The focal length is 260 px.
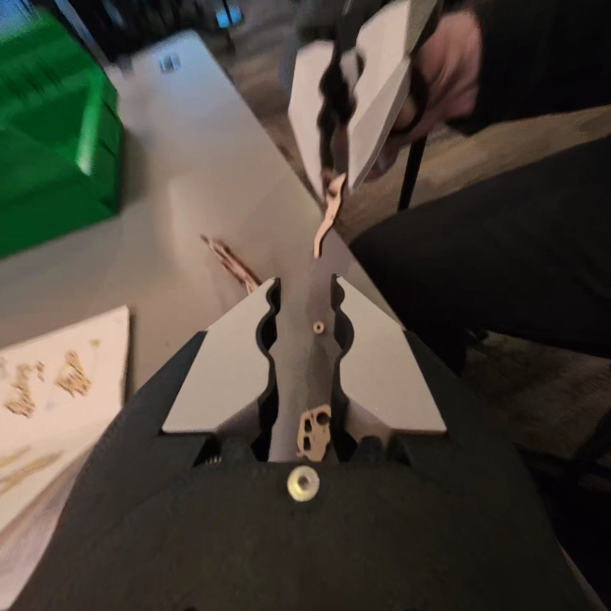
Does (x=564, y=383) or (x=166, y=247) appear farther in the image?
(x=564, y=383)

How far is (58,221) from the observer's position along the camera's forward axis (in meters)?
0.263

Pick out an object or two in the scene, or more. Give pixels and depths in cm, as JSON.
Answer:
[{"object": "green bin", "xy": [56, 132], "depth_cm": 34.7}]

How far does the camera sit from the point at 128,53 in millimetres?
1952

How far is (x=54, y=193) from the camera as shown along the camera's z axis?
0.237 metres

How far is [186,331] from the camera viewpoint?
0.682 ft

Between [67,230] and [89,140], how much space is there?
9.7 centimetres

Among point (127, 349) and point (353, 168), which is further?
point (127, 349)

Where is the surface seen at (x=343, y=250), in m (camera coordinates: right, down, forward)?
(0.031, -0.046, 0.213)

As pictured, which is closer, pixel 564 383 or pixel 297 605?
pixel 297 605

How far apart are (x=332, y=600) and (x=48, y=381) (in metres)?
0.269

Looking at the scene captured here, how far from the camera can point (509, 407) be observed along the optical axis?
2.322 feet

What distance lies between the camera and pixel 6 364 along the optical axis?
0.729 ft

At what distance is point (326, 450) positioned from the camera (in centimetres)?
15.7

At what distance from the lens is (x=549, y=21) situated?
0.579ft

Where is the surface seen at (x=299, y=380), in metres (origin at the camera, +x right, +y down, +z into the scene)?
(-0.004, 0.051, 0.176)

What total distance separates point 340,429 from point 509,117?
0.969ft

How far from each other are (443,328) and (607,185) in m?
0.215
